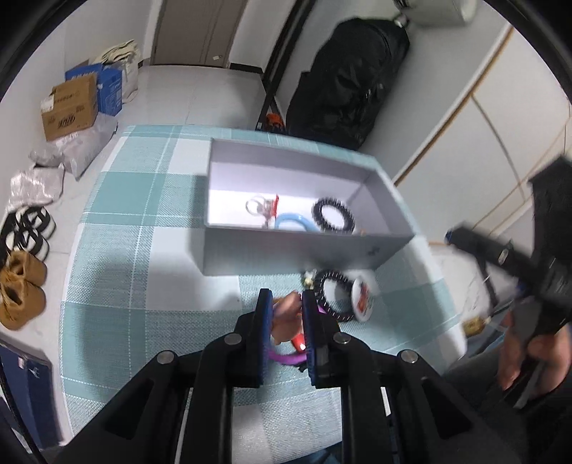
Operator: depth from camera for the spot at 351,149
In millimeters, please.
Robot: 507mm or so.
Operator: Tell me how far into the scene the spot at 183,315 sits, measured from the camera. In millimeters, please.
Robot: Roughly 139mm.
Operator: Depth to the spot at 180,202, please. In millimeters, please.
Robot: 191mm.
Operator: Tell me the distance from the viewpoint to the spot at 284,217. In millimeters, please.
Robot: It's 218mm away.
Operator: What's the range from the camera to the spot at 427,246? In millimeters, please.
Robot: 292mm or so.
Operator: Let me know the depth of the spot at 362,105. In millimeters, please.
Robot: The spot at 362,105 sits about 404mm away.
